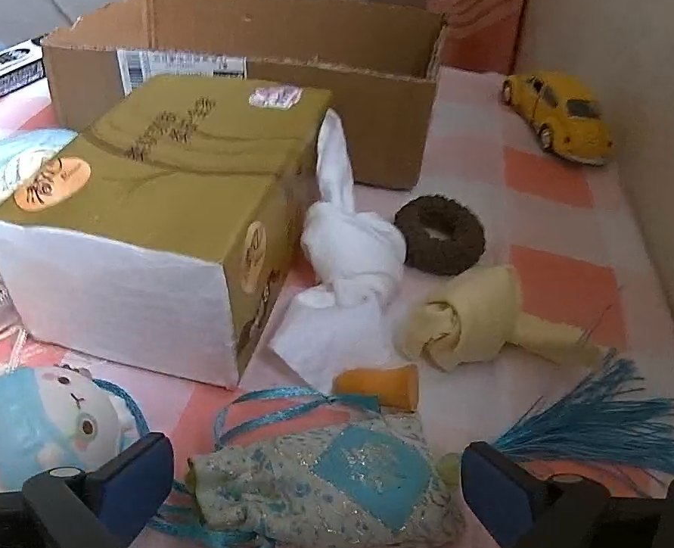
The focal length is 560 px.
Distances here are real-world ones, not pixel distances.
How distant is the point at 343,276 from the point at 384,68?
0.23 m

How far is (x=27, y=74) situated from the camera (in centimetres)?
40.8

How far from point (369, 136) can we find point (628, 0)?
255 millimetres

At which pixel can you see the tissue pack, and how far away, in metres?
(141, 219), 0.165 metres

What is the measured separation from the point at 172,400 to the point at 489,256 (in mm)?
155

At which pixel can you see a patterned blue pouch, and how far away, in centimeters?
(329,492), 14.0 centimeters

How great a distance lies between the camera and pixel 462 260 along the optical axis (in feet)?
0.78

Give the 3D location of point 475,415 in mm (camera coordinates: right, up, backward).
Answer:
(48, -49, -187)

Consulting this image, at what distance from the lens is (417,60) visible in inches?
14.42

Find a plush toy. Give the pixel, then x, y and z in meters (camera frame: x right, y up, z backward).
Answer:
(50, 425), at (-0.073, -0.038, -0.127)

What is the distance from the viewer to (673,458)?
0.17 metres

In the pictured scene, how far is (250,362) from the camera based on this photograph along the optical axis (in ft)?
0.66

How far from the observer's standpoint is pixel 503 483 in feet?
0.34

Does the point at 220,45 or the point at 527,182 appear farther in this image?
the point at 220,45

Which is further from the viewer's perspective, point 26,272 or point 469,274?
point 469,274

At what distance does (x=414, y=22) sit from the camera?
0.35 meters

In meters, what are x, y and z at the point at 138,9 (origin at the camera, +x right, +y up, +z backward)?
(-0.145, 0.199, -0.369)

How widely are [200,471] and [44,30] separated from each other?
156.0cm

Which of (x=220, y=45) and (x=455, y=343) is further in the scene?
(x=220, y=45)

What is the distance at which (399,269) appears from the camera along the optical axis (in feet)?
0.69
